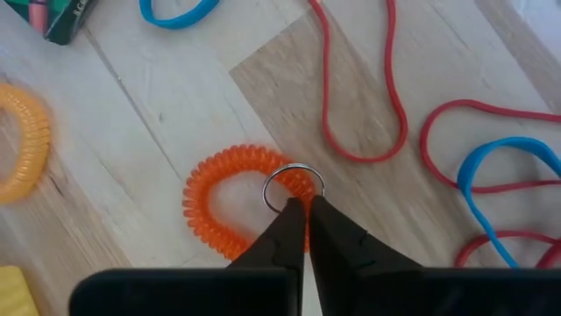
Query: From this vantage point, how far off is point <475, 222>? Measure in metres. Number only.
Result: 0.108
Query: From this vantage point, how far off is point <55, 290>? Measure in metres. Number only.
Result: 0.136
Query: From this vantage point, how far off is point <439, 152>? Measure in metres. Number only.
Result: 0.108
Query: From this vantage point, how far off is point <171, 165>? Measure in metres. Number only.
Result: 0.124
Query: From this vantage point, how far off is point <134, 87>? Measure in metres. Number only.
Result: 0.124
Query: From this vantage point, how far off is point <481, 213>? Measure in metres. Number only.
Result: 0.103
